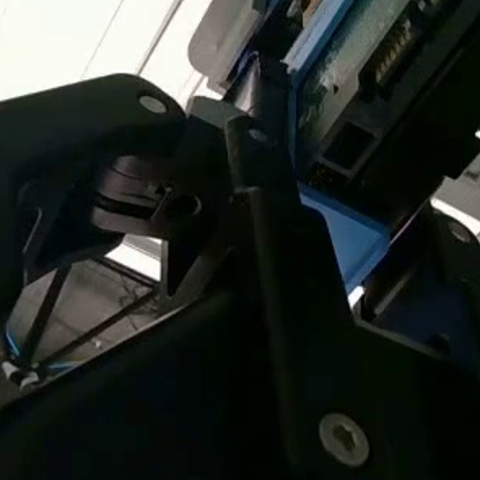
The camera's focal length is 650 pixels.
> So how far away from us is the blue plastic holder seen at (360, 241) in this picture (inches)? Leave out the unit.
4.7
